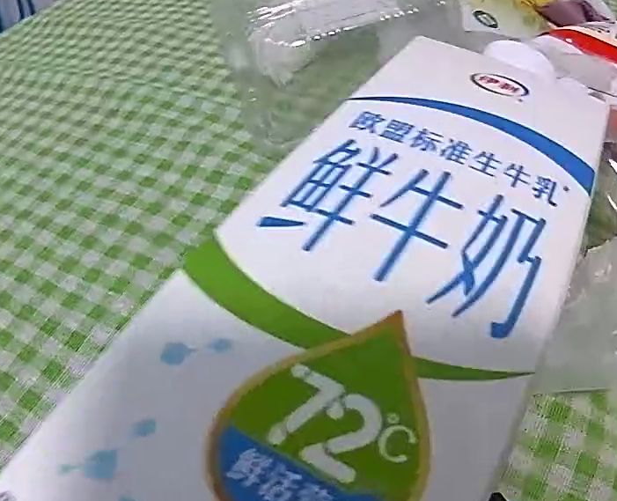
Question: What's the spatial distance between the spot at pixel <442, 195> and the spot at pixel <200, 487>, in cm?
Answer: Approximately 7.7 cm

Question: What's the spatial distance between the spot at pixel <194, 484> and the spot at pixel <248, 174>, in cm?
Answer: Approximately 16.9 cm

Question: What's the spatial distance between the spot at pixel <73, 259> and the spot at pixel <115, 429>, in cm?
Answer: Approximately 13.4 cm

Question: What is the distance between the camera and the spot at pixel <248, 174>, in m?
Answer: Approximately 0.229 m

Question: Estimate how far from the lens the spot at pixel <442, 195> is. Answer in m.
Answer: Approximately 0.115 m

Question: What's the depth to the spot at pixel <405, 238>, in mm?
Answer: Approximately 106 mm

